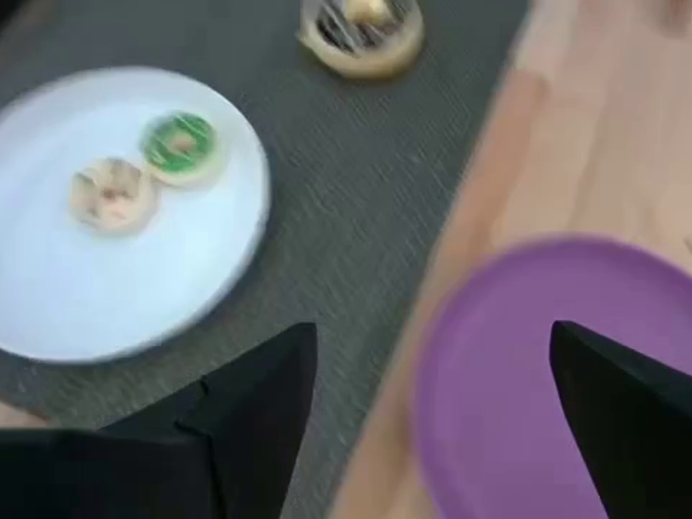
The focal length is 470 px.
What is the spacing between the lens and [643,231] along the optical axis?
0.284m

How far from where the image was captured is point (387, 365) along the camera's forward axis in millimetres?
269

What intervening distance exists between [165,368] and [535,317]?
0.217 metres

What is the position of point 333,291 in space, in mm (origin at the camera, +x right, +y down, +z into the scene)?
(-7, 20, 287)

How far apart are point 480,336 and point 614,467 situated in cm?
18.9

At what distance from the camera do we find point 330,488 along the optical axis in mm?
248

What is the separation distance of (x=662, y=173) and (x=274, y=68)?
285 mm

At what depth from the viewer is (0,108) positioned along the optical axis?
35.2 cm

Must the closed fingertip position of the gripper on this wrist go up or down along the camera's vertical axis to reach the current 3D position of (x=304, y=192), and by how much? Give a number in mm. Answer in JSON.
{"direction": "up", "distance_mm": 64}

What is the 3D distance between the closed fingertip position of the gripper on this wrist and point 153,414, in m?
0.063

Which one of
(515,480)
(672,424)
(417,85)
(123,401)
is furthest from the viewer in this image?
(417,85)

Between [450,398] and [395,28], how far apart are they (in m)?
0.248

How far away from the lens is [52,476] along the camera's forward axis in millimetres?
38

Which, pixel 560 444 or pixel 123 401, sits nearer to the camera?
pixel 560 444

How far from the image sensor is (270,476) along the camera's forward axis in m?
0.080

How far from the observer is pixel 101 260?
0.989ft

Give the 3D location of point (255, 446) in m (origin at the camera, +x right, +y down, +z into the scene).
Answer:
(-0.014, 0.029, 0.074)

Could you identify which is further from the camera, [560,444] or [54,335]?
[54,335]

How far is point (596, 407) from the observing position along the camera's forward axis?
8.0cm

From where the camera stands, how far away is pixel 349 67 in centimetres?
33.0

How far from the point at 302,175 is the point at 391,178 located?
0.196 ft

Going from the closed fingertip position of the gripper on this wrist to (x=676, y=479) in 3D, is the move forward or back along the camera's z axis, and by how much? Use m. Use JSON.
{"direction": "back", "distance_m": 0.048}

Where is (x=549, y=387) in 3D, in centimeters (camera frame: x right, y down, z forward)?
(11.5, 7.2, 25.1)

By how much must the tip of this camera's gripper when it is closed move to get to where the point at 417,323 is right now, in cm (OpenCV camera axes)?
(2.1, 1.8, 16.8)

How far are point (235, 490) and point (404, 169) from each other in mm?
269

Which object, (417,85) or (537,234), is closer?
(537,234)

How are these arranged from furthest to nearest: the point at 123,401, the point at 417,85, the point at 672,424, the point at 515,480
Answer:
the point at 417,85, the point at 123,401, the point at 515,480, the point at 672,424
